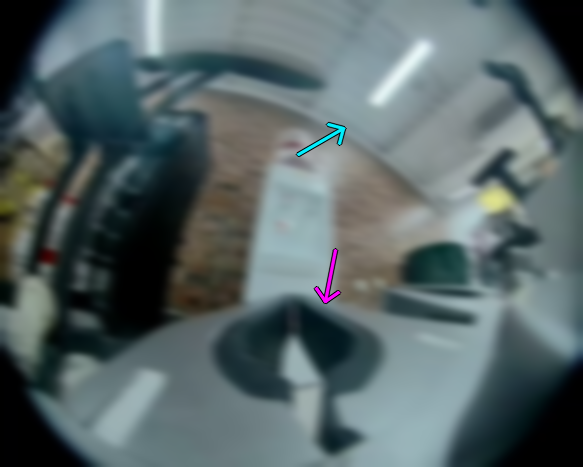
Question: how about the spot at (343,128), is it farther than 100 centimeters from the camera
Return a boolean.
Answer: True

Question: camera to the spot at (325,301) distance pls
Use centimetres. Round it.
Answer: Around 9 centimeters.

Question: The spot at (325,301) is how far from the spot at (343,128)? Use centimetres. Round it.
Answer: Around 251 centimeters.

